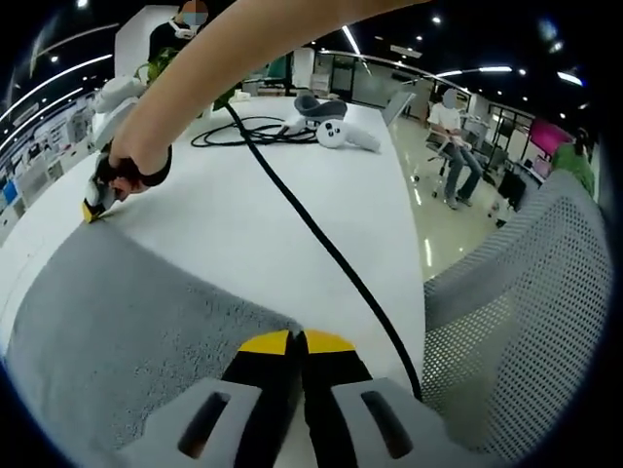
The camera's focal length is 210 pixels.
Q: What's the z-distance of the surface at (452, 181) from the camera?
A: About 1845 millimetres.
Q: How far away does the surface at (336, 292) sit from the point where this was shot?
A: About 153 millimetres.
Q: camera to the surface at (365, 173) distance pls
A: About 318 millimetres.
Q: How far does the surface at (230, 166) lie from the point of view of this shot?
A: About 302 millimetres.
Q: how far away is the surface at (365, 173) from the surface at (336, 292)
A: About 234 millimetres.
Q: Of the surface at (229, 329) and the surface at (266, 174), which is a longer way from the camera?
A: The surface at (266, 174).
